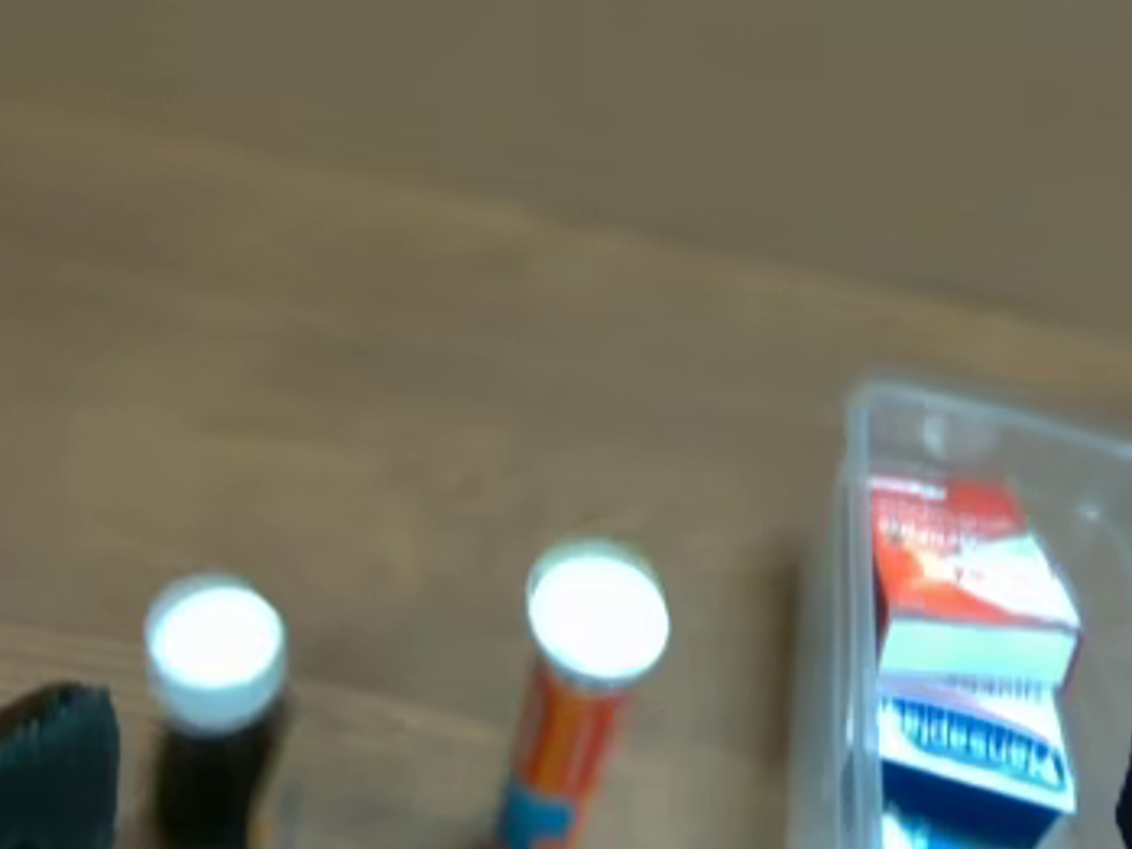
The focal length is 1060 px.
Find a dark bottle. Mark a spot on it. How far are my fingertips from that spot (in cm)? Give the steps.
Where the fingertips would meet: pixel (608, 746), depth ≈ 9.5 cm
Dark bottle: pixel (212, 627), depth ≈ 26.8 cm
Ahead = object depth − fingertip depth = 26.8 − 9.5 = 17.3 cm
Right of the fingertips ≈ -10.3 cm
Down from the fingertips ≈ 3.1 cm
Distance = √(ahead² + right² + down²) = √(17.3² + (-10.3)² + 3.1²) = 20.4 cm
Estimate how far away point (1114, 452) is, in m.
0.42
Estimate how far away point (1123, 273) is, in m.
0.68
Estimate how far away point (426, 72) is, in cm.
62.9
